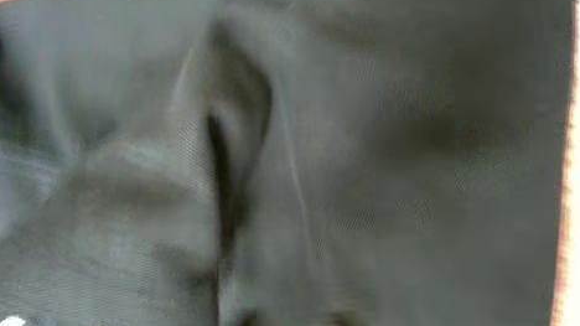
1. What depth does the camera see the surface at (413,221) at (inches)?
5.7
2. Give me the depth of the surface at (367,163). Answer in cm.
14.2
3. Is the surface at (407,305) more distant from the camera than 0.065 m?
yes
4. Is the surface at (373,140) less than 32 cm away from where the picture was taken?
yes
